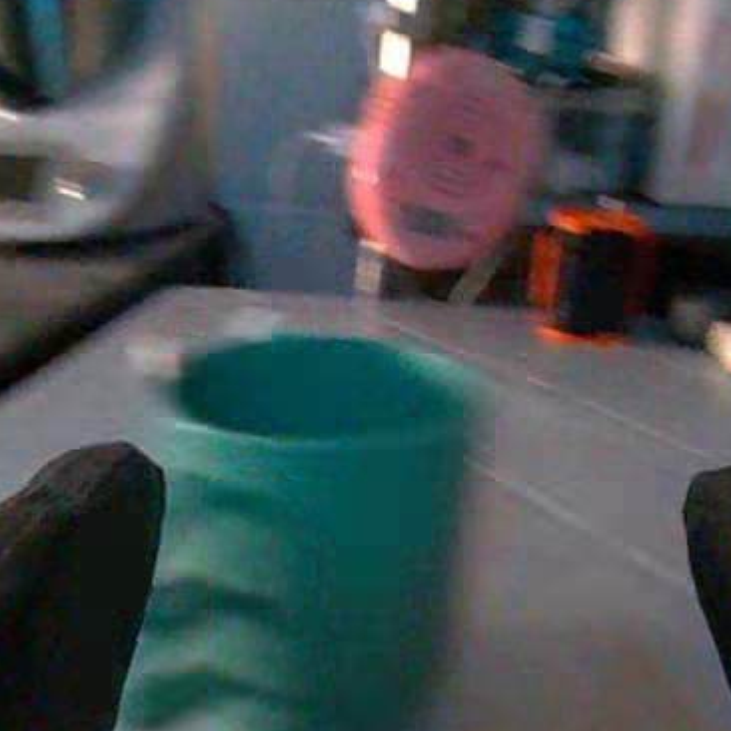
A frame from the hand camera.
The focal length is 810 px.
Is pulling the teal mug to the right in the photo a way to move it away from the pink round gadget? Answer in JSON. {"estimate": "no"}
If a gradient fades the image to black at its bottom edge, which of the teal mug or the pink round gadget would be dimmed more? Answer in JSON. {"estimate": "the teal mug"}
Would a block dropped immediately to the image-right of the teal mug crowd the space between the teal mug and the pink round gadget? Answer in JSON. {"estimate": "yes"}
A rangefinder aimed at the teal mug accidentally measured the pink round gadget instead. Is the resulting reading for the teal mug too low or too high? Answer in JSON. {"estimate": "too high"}
Suppose both were swapped for identical balls at the same spots. Which ball would appear larger, the teal mug or the pink round gadget? Answer in JSON. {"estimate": "the teal mug"}
